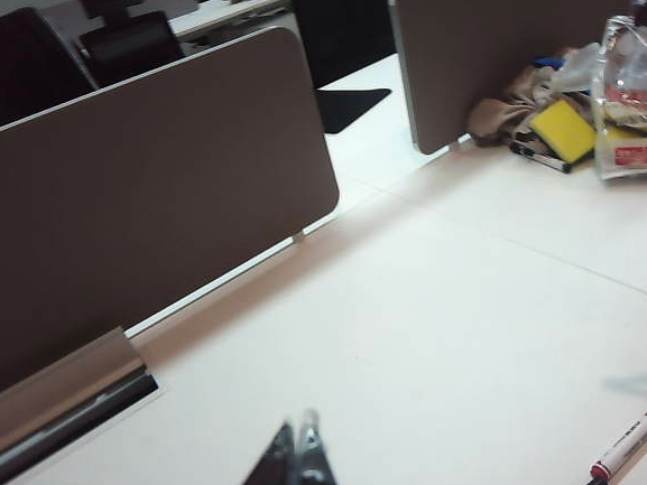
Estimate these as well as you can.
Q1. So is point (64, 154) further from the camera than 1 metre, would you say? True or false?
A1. False.

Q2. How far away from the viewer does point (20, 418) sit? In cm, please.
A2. 69.0 centimetres.

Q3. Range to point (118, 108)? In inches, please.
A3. 25.8 inches.

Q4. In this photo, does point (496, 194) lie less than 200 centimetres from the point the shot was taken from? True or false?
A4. True.

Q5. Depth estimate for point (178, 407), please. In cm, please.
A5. 65.0 centimetres.

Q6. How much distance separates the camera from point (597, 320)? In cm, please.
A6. 59.1 centimetres.

